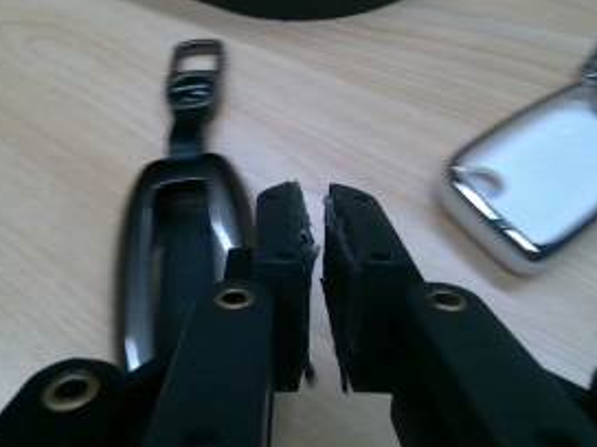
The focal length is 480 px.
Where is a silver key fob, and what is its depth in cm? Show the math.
Position in the image: (541, 176)
Opposite edges: (502, 123), (594, 221)
Size in pixels = √((594 − 502)² + (221 − 123)²) = 134 px
Actual size ≈ 3.9 cm
Distance from the camera = focal length × actual size ÷ size in pixels = 480 × 3.9 ÷ 134 = 14.0 cm
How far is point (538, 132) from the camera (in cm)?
14.7
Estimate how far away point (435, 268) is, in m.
0.139
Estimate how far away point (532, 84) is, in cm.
17.7
